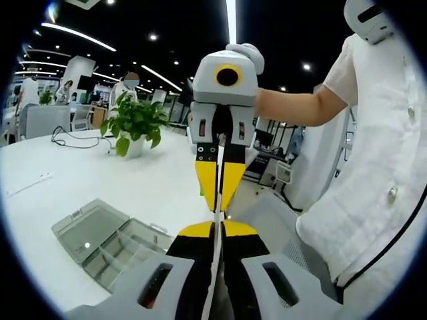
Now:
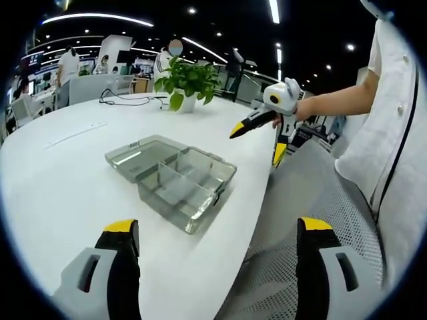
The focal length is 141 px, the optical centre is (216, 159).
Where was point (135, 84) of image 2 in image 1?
[93, 114]
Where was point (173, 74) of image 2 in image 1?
[120, 114]
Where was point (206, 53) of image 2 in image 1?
[163, 82]
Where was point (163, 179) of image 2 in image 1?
[109, 259]
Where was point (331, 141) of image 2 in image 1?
[290, 161]
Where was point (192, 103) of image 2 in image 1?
[140, 145]
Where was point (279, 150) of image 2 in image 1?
moved
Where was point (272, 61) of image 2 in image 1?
hidden
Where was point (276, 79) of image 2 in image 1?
hidden
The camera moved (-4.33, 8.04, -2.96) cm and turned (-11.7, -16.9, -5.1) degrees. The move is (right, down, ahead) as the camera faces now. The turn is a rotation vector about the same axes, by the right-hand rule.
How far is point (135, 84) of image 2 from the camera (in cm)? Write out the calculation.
Same point in image 1: (93, 114)
Lens distortion: too large to triangulate
Depth by eye: about 353.2 cm
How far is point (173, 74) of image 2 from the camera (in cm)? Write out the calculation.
Same point in image 1: (120, 114)
Lens distortion: too large to triangulate
Depth by eye: about 60.4 cm
